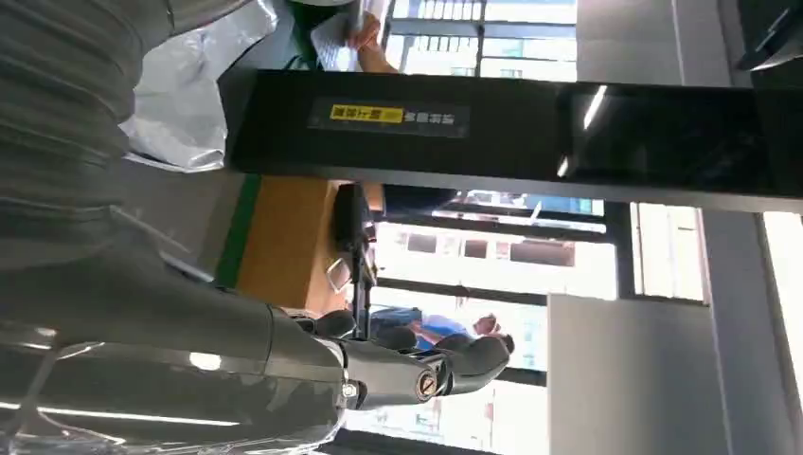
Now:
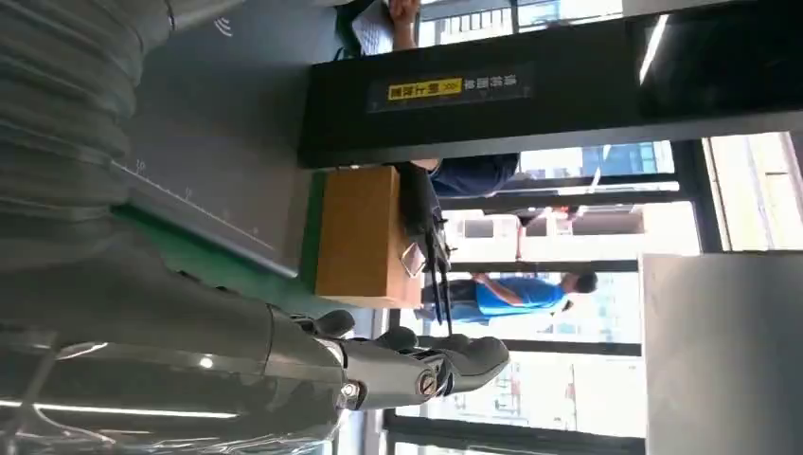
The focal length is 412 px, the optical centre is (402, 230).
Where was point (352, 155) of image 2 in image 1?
[287, 167]
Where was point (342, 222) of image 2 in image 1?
[271, 229]
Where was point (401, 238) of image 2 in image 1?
[328, 252]
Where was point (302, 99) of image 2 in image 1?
[244, 102]
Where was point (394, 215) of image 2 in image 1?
[325, 228]
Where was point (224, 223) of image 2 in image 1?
[137, 221]
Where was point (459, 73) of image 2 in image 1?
[402, 104]
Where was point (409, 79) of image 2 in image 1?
[353, 101]
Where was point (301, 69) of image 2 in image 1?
[247, 73]
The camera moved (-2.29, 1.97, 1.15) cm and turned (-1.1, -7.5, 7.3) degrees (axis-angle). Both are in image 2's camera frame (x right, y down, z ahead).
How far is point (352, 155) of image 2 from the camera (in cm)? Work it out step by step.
Same point in image 1: (287, 167)
Lens distortion: small
Corrected for the turn = (287, 167) rotated by (1.1, 7.5, -7.3) degrees = (336, 172)
Parallax in y = 172 - 155 = 17 px
Pixels from centre = 172 - 230 = -58 px
Depth = (focal length · move down - pixels from centre · move ahead) / parallax = (412 · 1.97 - (-58) · 1.15) / 17 = (811.64 - (-66.7)) / 17 = 878.34 / 17 = 51.7 cm
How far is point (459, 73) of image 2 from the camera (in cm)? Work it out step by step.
Same point in image 1: (402, 104)
Lens distortion: small
Corrected for the turn = (402, 104) rotated by (1.1, 7.5, -7.3) degrees = (439, 92)
Parallax in x = 439 - 459 = -20 px
Pixels from centre = 439 - 402 = 37 px
Depth = (focal length · move right - pixels from centre · move ahead) / parallax = (412 · (-2.29) - 37 · 1.15) / (-20) = (-943.48 - 42.55) / (-20) = -986.03 / (-20) = 49.3 cm
